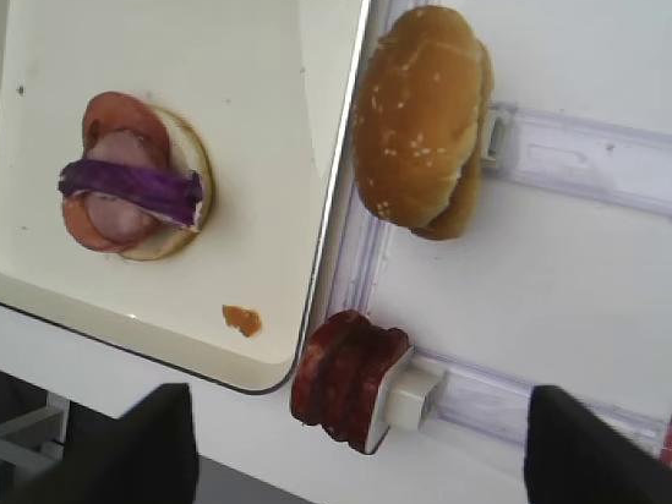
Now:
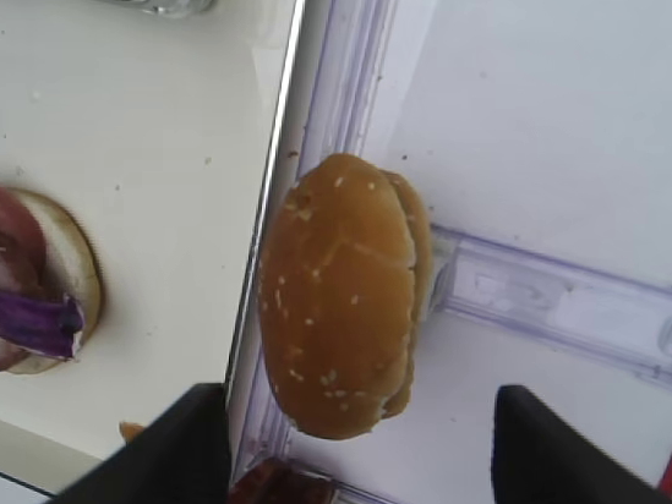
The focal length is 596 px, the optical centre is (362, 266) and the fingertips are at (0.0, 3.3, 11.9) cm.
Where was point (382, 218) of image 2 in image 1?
[456, 25]
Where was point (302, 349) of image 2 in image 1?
[394, 130]
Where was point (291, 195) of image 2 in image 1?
[380, 41]
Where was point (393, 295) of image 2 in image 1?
[466, 74]
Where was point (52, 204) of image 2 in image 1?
[176, 118]
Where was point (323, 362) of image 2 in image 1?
[413, 131]
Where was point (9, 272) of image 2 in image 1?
[146, 154]
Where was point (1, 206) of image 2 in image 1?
[137, 109]
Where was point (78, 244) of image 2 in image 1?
[195, 145]
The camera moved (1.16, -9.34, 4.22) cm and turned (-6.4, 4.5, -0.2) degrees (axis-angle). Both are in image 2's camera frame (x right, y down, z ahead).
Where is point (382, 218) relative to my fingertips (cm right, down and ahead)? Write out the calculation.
In image 1: (456, 25)
Lens distortion: small
With the camera's turn undone = (456, 25) rotated by (6.4, -4.5, 0.2) degrees = (413, -53)
Disparity in y = -53 − 218 = -271 px
Pixels from centre = -53 − 266 = -319 px
Depth = (focal length × move down − pixels from centre × move ahead) ÷ disparity = (596 × (-9.34) − (-319) × 4.22) ÷ (-271) = (-5566.64 − (-1346.18)) ÷ (-271) = -4220.46 ÷ (-271) = 15.6 cm
Right of the camera = (x − centre x) × depth ÷ focal length = (382 − 362) × 15.6 ÷ 596 = 0.5 cm
Down from the camera = (y − centre y) × depth ÷ focal length = (218 − 266) × 15.6 ÷ 596 = -1.3 cm
From the fingertips = (right, down, depth) − fingertips = (0.5, -1.3, 15.6) − (0.0, 3.3, 11.9) = (0.5, -4.6, 3.7) cm
Would closing now pinch that exact spot? no
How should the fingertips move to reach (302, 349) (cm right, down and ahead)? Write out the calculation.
In image 1: (394, 130)
Lens distortion: small
With the camera's turn undone = (394, 130) rotated by (6.4, -4.5, 0.2) degrees = (348, 58)
Disparity in y = 58 − 349 = -291 px
Pixels from centre = 58 − 266 = -208 px
Depth = (focal length × move down − pixels from centre × move ahead) ÷ disparity = (596 × (-9.34) − (-208) × 4.22) ÷ (-291) = (-5566.64 − (-877.76)) ÷ (-291) = -4688.88 ÷ (-291) = 16.1 cm
Right of the camera = (x − centre x) × depth ÷ focal length = (302 − 362) × 16.1 ÷ 596 = -1.6 cm
Down from the camera = (y − centre y) × depth ÷ focal length = (349 − 266) × 16.1 ÷ 596 = 2.2 cm
From the fingertips = (right, down, depth) − fingertips = (-1.6, 2.2, 16.1) − (0.0, 3.3, 11.9) = (-1.6, -1.1, 4.2) cm
Would closing now pinch that exact spot? no
